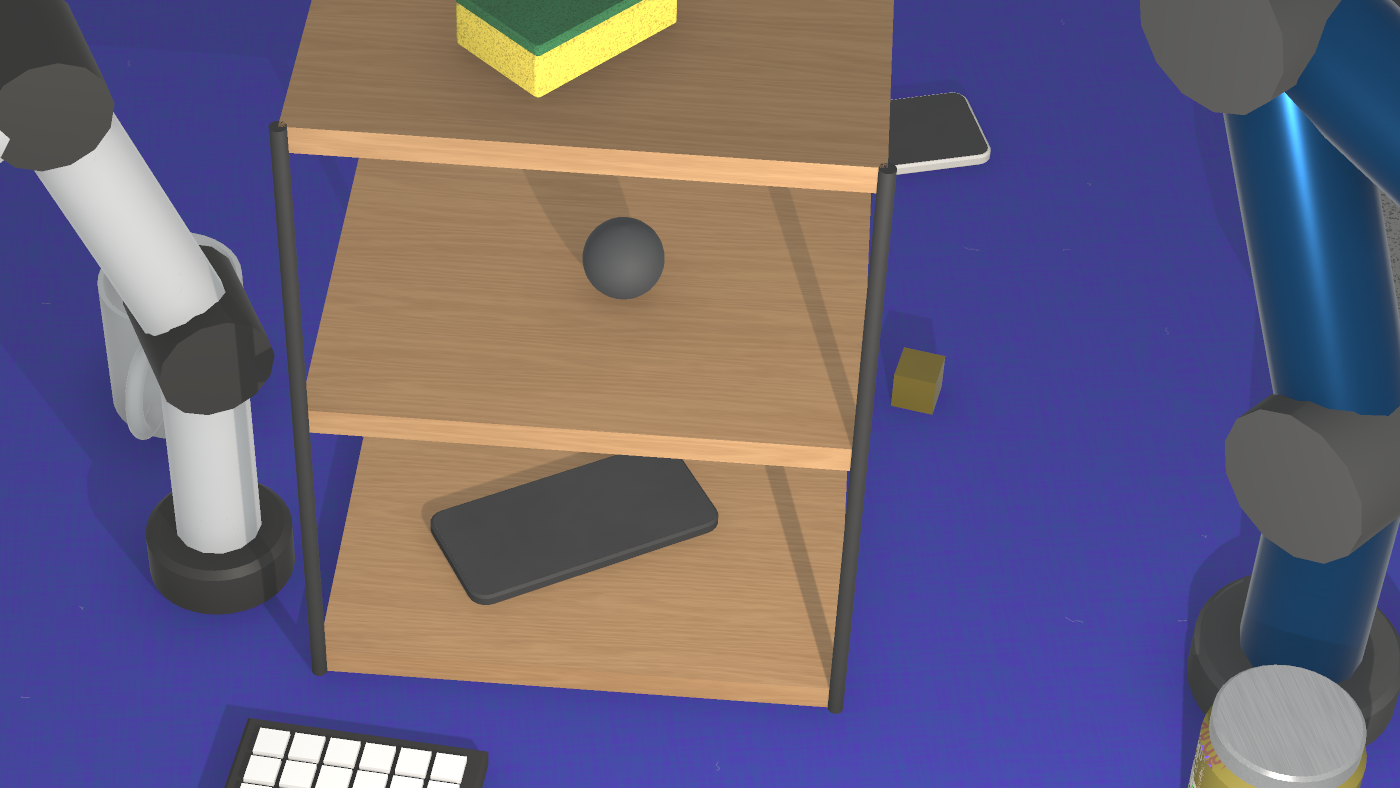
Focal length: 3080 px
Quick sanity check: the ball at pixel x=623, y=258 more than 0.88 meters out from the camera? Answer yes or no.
yes
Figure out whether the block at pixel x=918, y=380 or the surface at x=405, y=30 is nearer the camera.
the surface at x=405, y=30
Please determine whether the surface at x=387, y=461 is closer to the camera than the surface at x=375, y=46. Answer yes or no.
no
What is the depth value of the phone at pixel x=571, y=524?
1.73 meters
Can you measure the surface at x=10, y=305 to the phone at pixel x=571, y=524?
0.40 meters
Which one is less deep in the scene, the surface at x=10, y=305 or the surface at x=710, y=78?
the surface at x=710, y=78
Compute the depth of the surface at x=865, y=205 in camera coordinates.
1.67 meters
